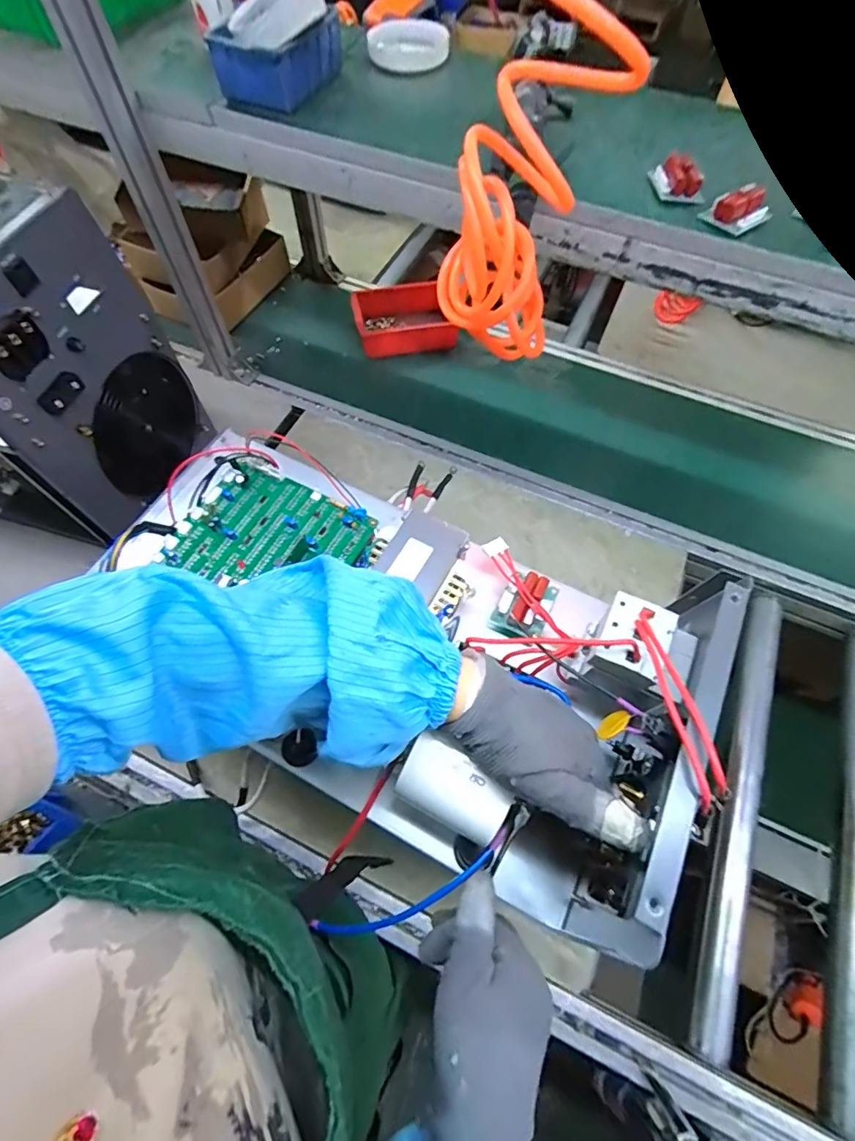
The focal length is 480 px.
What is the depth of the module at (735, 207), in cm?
46.0
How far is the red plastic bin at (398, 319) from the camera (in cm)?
94.9
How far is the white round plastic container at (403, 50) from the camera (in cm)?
61.9
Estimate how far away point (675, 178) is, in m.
0.470
